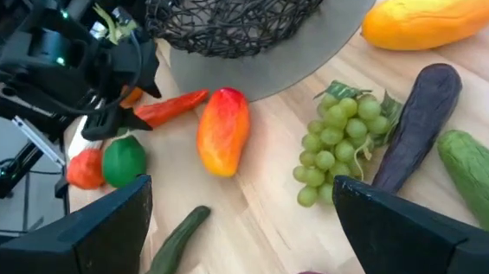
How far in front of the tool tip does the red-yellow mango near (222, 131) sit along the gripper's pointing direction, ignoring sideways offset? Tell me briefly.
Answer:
Around 22.5 cm forward.
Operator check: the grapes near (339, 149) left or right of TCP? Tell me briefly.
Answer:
My answer: right.
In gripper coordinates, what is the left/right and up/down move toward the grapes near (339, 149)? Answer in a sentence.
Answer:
You'd move 10.2 cm right and 4.7 cm down.
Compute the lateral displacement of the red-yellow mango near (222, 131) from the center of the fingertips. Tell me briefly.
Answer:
From here, 0.8 cm left.
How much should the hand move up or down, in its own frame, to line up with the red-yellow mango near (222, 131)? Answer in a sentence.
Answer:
Move 5.7 cm down.
